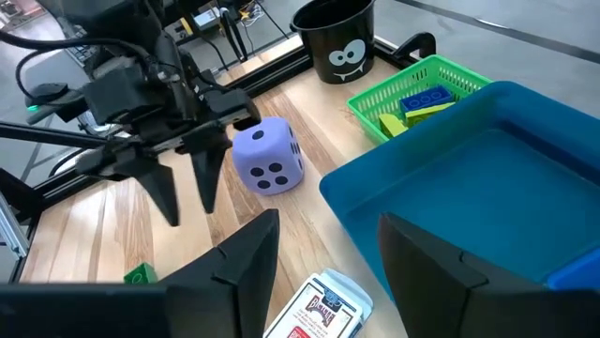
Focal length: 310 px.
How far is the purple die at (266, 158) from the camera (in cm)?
40.9
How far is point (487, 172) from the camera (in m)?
0.350
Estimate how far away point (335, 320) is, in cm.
28.0
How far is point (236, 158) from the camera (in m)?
0.393
